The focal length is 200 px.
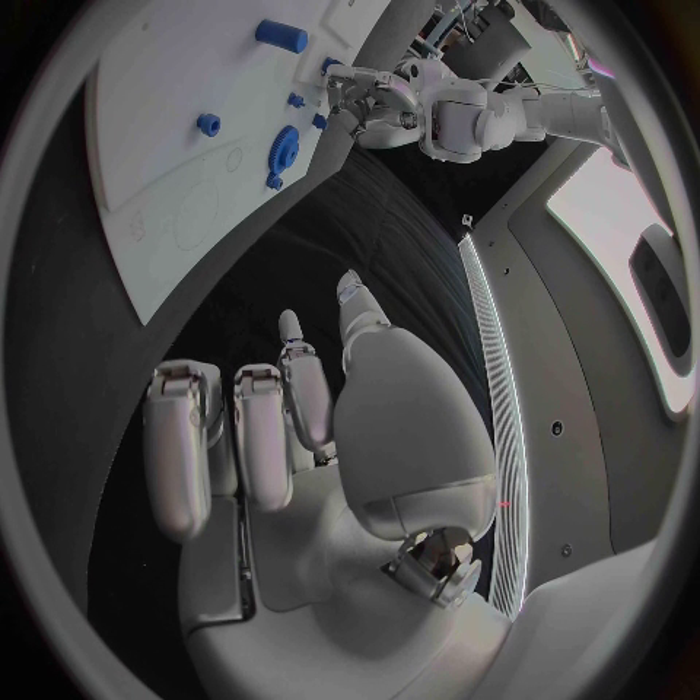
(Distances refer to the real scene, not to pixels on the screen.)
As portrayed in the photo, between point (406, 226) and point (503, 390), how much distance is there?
1.359m

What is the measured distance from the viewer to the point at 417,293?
1146 millimetres

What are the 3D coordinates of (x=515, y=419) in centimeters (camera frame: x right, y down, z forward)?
(115.0, 36.9, 99.3)

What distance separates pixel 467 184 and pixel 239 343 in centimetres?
348.8

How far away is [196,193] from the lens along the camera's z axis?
0.127 m

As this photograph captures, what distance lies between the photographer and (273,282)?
2.005 ft

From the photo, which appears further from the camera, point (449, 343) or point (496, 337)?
point (496, 337)

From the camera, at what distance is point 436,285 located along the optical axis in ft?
4.648

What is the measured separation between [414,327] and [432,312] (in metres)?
0.294

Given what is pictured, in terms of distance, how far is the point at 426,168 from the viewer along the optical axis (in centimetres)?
228.5

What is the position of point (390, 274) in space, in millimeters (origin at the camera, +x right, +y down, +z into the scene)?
(252, -338, 1038)

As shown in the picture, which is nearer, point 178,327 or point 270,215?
point 178,327

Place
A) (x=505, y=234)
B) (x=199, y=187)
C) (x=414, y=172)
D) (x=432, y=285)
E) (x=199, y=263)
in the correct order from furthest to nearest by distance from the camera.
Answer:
(x=414, y=172) → (x=505, y=234) → (x=432, y=285) → (x=199, y=263) → (x=199, y=187)

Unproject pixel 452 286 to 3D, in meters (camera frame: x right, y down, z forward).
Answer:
(1.041, -0.497, 1.684)

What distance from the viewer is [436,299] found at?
1.296 metres

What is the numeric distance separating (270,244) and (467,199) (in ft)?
10.673

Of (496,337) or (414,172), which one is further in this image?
(414,172)

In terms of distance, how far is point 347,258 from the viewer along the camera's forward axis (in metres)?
0.882

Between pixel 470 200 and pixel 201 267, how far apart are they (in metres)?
3.601

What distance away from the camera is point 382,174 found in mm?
2021

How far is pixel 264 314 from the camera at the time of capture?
553 mm

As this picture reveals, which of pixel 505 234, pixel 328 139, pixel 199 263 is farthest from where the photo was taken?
pixel 505 234

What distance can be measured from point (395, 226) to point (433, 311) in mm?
656
